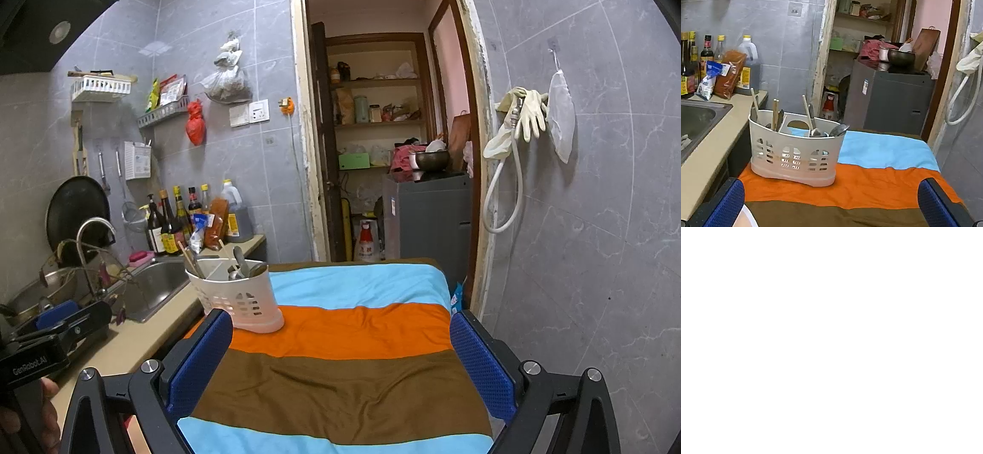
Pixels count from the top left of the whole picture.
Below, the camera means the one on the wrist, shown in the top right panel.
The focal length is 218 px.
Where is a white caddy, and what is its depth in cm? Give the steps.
Pixel: (796, 148)
Endpoints: (751, 139), (838, 156)
Size in the image = √((838 − 751)² + (156 − 139)²) = 89 px
Physical size ≈ 17.4 cm
Depth = focal length × physical size / size in the image = 218 × 17.4 / 89 = 42.6 cm
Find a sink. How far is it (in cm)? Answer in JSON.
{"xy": [685, 124], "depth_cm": 71.7}
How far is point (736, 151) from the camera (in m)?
0.592
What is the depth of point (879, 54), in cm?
171.7
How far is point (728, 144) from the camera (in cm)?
51.6
